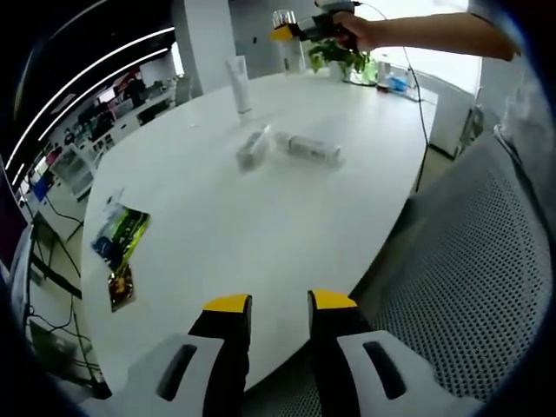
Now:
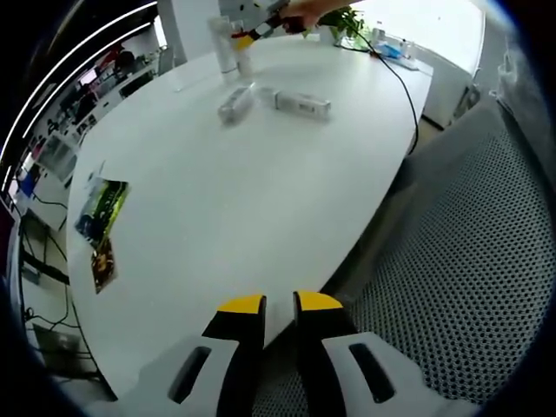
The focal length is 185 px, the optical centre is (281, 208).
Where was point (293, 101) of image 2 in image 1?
[305, 148]
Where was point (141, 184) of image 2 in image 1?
[161, 219]
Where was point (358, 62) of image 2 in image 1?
[366, 99]
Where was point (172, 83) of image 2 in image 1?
[188, 118]
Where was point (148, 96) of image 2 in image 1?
[166, 128]
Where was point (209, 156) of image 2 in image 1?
[228, 199]
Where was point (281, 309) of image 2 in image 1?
[292, 340]
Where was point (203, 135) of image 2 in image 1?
[222, 177]
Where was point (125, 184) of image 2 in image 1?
[146, 216]
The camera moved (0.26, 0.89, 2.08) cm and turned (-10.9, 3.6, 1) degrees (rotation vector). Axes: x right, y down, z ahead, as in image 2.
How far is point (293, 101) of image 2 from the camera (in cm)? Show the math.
In image 1: (305, 148)
Lens distortion: too large to triangulate
Depth by eye: about 24.3 cm
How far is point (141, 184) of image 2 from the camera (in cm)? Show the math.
In image 1: (161, 219)
Lens distortion: too large to triangulate
Depth by eye: about 20.9 cm
